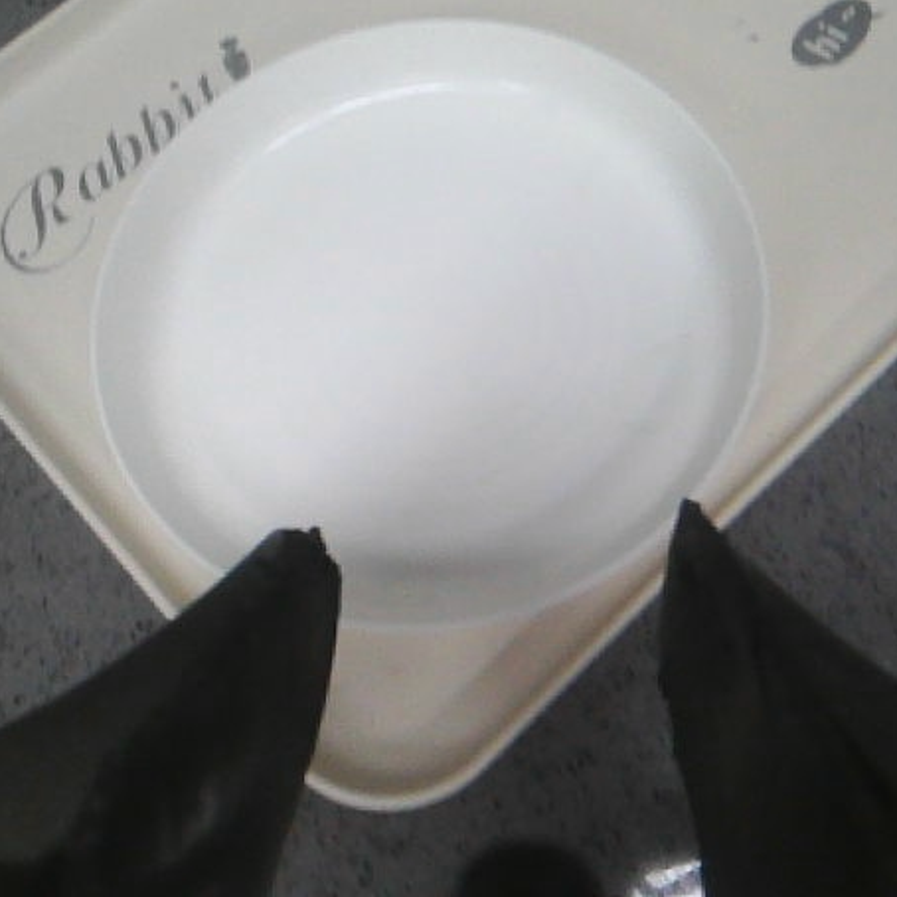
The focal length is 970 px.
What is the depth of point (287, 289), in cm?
28.7
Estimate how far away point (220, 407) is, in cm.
27.7
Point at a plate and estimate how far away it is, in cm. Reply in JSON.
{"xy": [429, 303], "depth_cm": 28.3}
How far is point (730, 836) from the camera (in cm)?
9.8
